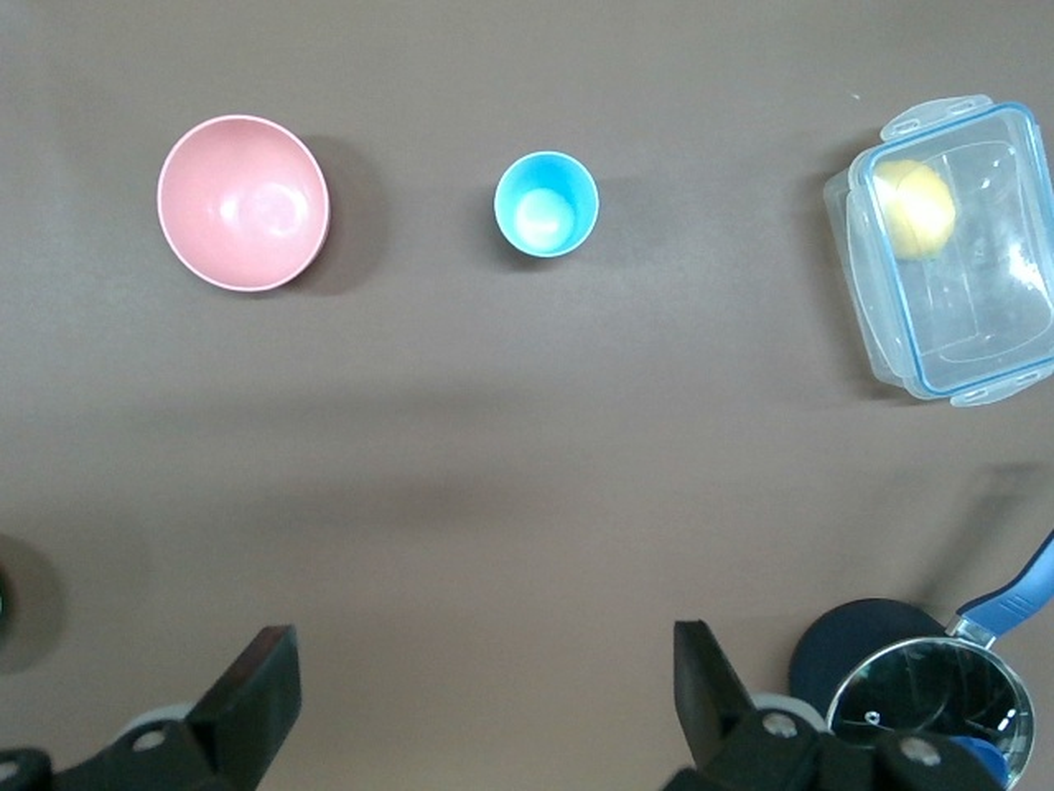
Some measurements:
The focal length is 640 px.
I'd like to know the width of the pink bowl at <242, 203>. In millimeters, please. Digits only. 136
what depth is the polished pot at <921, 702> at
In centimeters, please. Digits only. 55.9
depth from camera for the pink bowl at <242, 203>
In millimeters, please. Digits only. 536
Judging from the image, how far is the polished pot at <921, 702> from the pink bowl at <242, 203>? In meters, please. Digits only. 0.733
